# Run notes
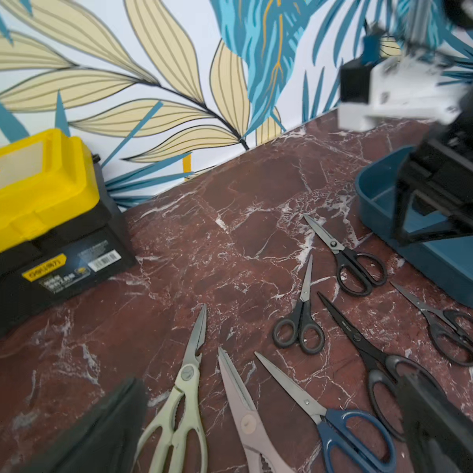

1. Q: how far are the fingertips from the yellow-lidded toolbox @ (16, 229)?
~37.5 centimetres
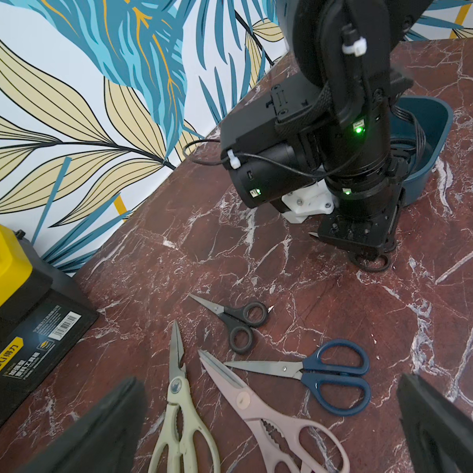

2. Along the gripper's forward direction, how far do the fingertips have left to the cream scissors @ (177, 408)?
~12.8 centimetres
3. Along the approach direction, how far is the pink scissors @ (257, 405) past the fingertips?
~11.4 centimetres
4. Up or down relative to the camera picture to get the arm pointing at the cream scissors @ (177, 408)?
down
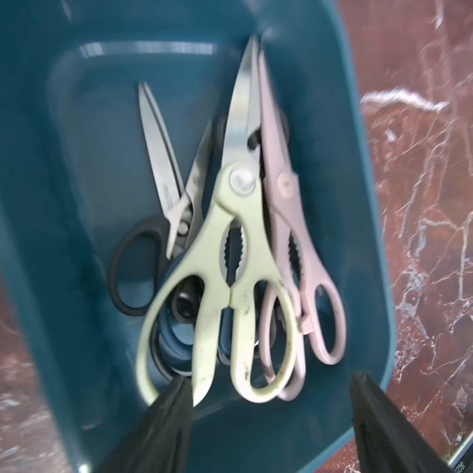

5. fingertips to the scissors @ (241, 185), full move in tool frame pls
1.7 centimetres left, 4.4 centimetres up and 8.3 centimetres forward
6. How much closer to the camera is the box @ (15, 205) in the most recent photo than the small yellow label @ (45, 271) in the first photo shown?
27.1 centimetres
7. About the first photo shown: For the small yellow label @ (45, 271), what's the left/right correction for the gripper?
31.4 centimetres left
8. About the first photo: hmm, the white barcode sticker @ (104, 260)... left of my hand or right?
left
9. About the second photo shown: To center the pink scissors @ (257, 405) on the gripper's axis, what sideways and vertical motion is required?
1.4 centimetres left and 19.4 centimetres down
